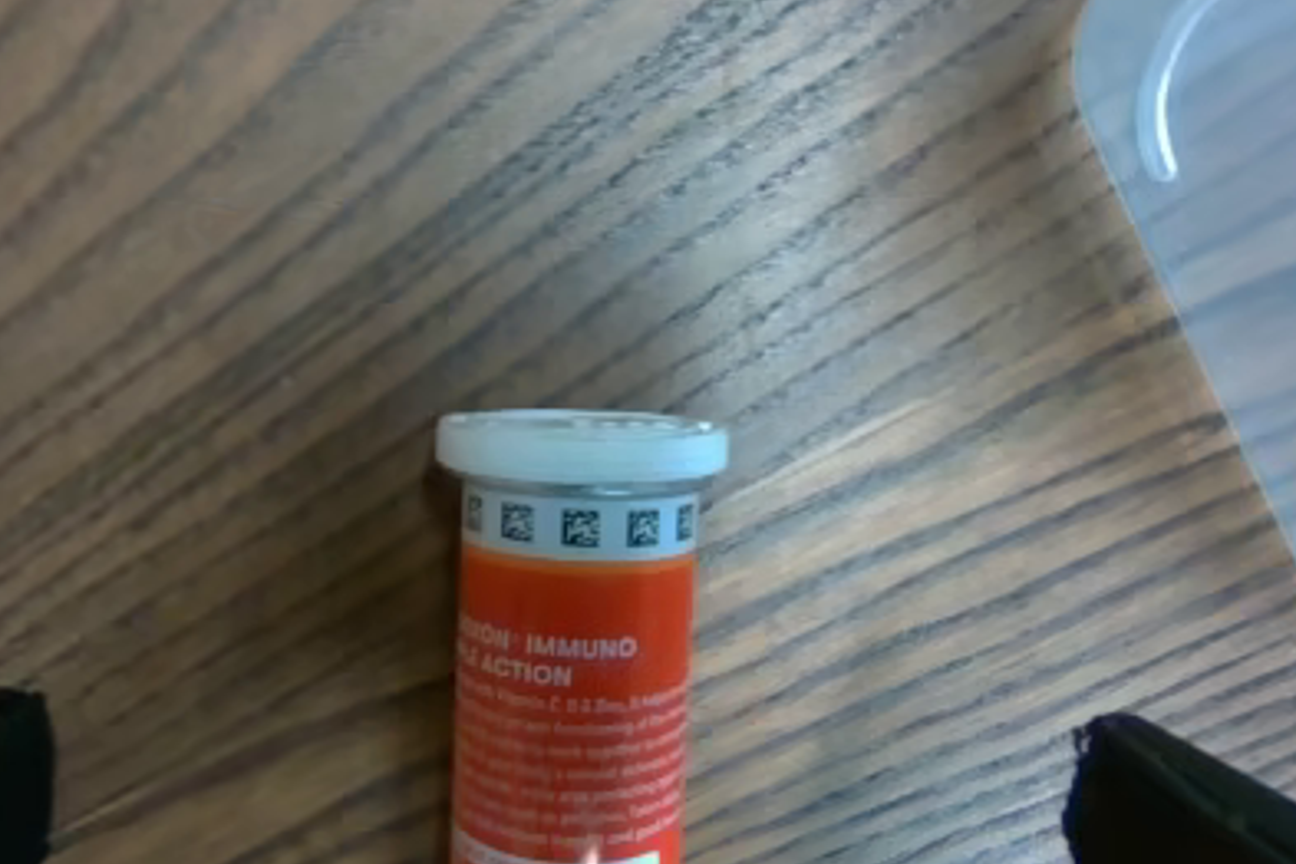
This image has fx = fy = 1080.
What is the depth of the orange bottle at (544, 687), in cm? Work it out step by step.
Actual size: about 2.6 cm
Edges: (456, 687), (684, 687)
Apparent size = 684 - 456 = 228 px
Depth = focal length * actual size / apparent size = 1080 * 2.6 / 228 = 12.3 cm
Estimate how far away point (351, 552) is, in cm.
14.7
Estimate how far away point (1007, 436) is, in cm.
14.4
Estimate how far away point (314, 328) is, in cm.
14.7
